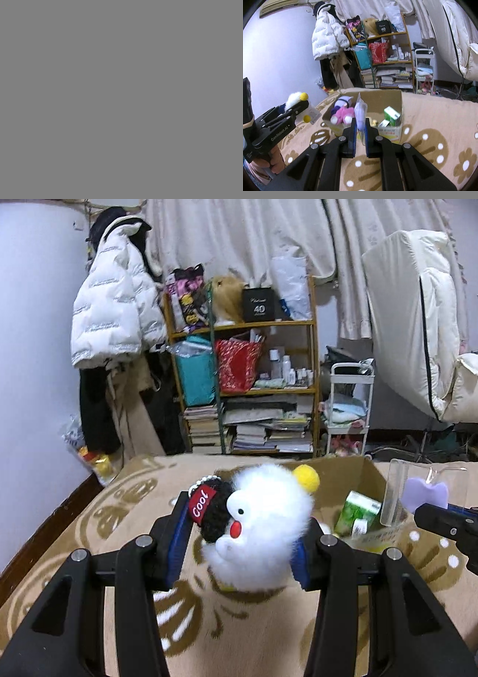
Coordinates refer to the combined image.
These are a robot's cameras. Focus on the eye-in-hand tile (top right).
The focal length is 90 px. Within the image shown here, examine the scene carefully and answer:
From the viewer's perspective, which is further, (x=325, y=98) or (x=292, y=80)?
(x=292, y=80)

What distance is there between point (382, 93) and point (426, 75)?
2.218 feet

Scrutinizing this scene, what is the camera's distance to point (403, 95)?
43.0 cm

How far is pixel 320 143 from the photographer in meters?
0.32

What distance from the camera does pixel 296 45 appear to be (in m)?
0.91

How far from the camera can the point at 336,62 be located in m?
1.11

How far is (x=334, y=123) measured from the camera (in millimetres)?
222

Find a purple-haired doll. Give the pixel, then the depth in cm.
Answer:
(343,103), 30.0 cm

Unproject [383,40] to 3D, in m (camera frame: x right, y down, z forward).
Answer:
(0.257, -0.619, 0.823)

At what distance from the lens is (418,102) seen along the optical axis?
0.35 meters

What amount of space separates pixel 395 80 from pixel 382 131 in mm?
1009

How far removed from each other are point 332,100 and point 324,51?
558mm

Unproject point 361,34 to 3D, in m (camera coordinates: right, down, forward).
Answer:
(0.010, -0.752, 0.898)

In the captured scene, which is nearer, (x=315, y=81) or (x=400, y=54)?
(x=400, y=54)

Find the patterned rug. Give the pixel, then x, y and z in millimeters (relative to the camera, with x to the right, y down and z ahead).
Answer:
(434,117), at (284, 78, 256)

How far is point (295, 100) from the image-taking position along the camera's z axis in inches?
5.41

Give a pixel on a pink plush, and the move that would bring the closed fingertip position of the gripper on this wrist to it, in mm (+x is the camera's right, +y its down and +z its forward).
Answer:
[344,114], offset (-43, 10, 109)

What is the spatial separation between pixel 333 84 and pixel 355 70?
0.37 m

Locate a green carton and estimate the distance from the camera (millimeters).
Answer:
(391, 116), 244 millimeters

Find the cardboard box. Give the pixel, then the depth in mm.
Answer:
[390, 97], 307 mm

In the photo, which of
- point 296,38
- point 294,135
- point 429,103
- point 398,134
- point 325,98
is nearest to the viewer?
point 398,134

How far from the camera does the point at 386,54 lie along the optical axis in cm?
94.4

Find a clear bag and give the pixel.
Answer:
(360, 116)
